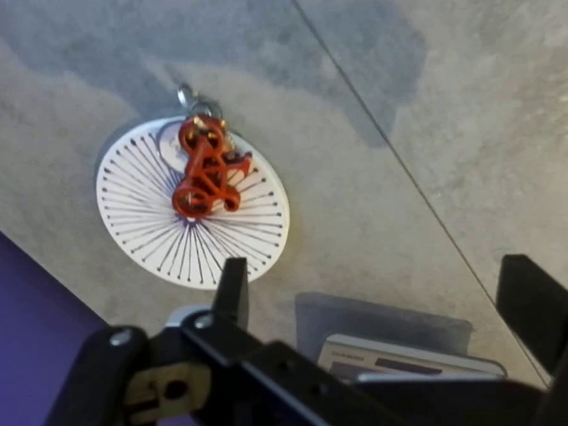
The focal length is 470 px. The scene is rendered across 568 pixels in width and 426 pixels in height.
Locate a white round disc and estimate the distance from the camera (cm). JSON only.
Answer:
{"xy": [149, 210], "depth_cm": 24.7}

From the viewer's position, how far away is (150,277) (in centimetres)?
28.5

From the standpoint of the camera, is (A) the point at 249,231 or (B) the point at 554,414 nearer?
(B) the point at 554,414

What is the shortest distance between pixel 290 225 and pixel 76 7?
0.141 metres

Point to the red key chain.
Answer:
(207, 172)

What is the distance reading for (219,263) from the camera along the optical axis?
0.260m

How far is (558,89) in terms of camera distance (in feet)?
0.631

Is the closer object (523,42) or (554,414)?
(554,414)

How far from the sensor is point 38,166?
252 millimetres

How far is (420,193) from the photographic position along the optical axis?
0.747ft

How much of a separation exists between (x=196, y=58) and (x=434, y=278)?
0.545 ft

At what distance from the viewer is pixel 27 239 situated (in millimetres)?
283

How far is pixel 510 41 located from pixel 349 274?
5.44 inches

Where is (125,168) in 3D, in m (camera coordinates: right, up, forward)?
(-0.080, 0.023, 0.236)

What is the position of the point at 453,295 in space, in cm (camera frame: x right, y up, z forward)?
(9.4, -4.6, 25.8)

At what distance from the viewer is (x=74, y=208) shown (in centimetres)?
26.4

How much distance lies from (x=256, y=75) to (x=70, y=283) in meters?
0.188

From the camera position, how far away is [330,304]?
0.275 m

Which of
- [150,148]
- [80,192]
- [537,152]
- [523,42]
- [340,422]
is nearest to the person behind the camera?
[340,422]
